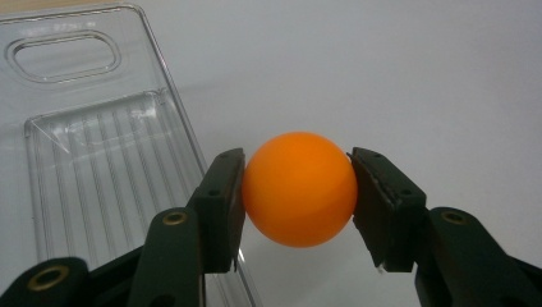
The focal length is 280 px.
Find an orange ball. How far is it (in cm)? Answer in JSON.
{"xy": [299, 186], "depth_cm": 7.9}
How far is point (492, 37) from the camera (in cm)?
33.6
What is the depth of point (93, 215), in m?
0.17
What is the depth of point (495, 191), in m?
0.23
